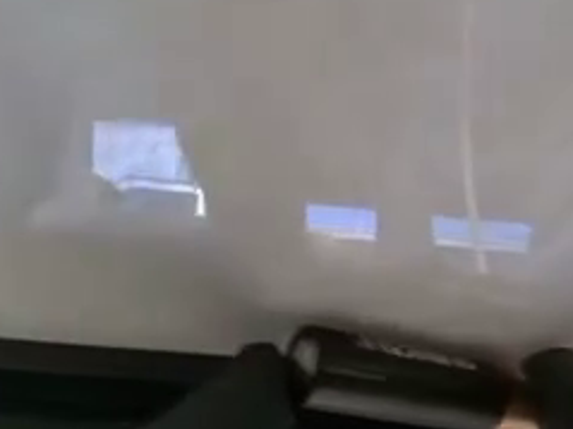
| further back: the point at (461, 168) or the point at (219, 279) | The point at (219, 279). |
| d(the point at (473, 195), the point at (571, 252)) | 1.8 cm. |
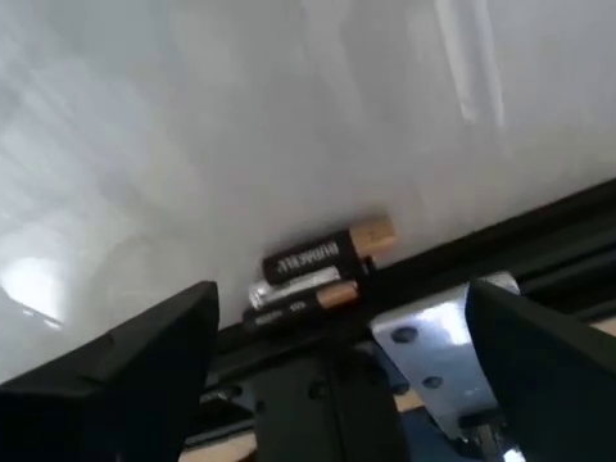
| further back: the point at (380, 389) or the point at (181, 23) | The point at (380, 389). |
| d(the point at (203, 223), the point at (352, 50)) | 6.9 cm. |
